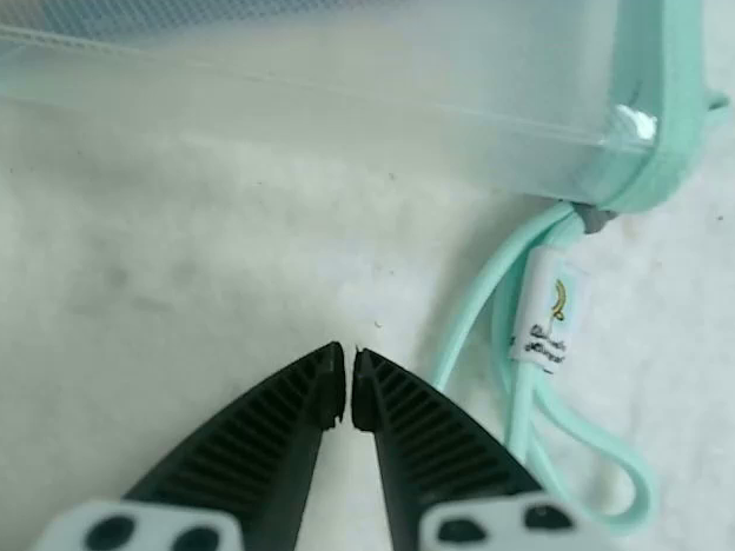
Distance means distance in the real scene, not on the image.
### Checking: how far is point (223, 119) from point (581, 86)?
About 11.6 cm

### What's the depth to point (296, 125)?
About 16.8 cm

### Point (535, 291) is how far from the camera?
About 15.6 cm

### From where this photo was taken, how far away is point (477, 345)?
About 17.0 cm

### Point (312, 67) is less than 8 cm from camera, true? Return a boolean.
False

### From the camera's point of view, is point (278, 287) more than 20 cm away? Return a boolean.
False

